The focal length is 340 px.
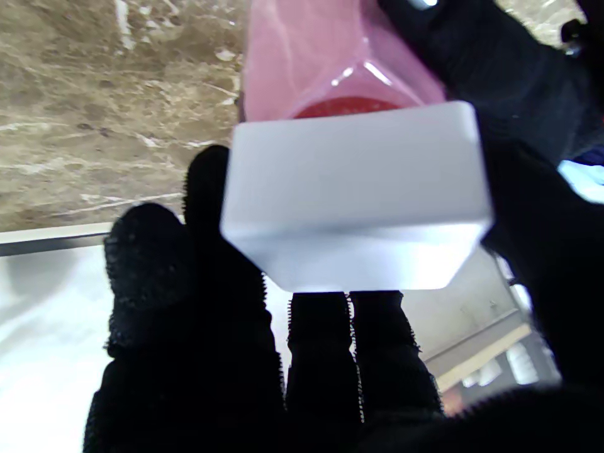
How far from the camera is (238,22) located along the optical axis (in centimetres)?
25.7

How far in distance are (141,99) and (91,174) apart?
5.30 inches

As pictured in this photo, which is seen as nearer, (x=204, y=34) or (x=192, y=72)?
(x=204, y=34)

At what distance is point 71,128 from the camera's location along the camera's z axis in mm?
313

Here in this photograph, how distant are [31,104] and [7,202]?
0.177 m

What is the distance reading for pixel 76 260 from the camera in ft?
1.818

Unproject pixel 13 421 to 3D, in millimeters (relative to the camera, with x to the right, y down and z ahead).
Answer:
(-366, 249, 459)

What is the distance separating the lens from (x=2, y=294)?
499 mm

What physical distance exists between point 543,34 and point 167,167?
1.512 ft

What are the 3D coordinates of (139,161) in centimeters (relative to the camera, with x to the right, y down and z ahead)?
(-17.6, -7.1, 38.9)

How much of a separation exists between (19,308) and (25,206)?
0.181m

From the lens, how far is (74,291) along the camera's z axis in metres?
0.540

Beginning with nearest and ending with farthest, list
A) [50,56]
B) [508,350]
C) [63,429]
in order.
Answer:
[50,56] < [63,429] < [508,350]

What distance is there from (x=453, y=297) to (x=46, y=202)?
0.864 metres

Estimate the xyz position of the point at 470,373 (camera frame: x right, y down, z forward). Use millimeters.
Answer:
(403, 351, 793)

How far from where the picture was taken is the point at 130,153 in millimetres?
372

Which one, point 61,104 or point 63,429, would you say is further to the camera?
point 63,429

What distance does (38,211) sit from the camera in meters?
0.430

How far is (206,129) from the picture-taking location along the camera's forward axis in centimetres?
36.7

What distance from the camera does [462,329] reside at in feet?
2.766

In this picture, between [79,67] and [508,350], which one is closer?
[79,67]

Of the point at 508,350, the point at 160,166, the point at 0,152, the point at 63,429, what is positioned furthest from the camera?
the point at 508,350

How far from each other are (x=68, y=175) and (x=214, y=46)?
0.223m
